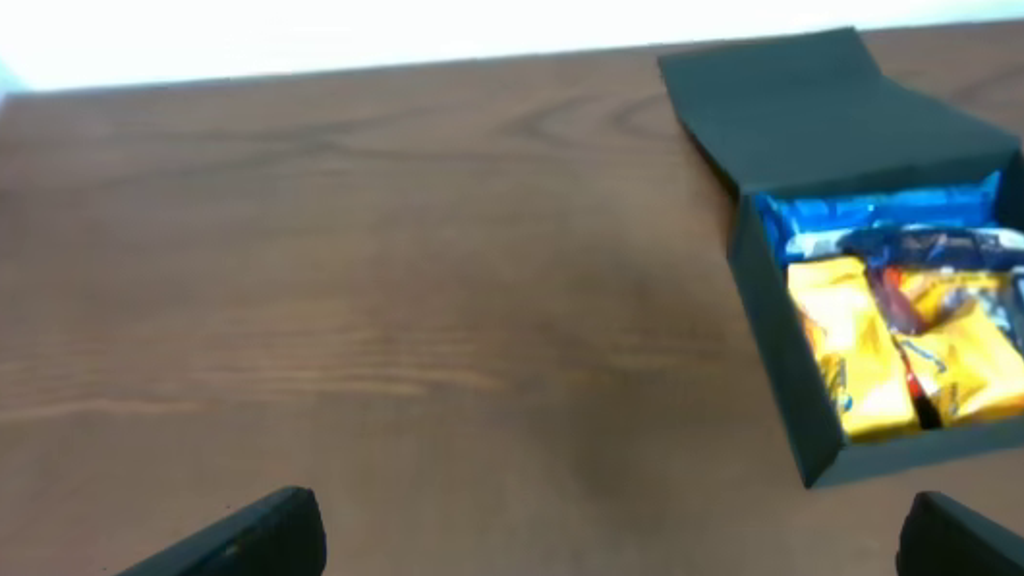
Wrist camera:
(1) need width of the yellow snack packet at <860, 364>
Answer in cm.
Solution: 4.3 cm
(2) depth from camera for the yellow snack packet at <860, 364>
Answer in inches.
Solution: 14.1 in
